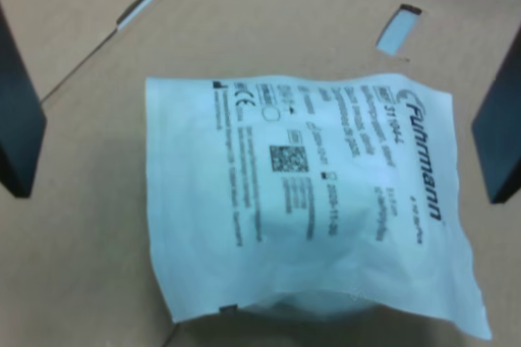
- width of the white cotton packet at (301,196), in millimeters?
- My estimate is 76 mm.
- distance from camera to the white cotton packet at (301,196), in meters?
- About 0.137 m.
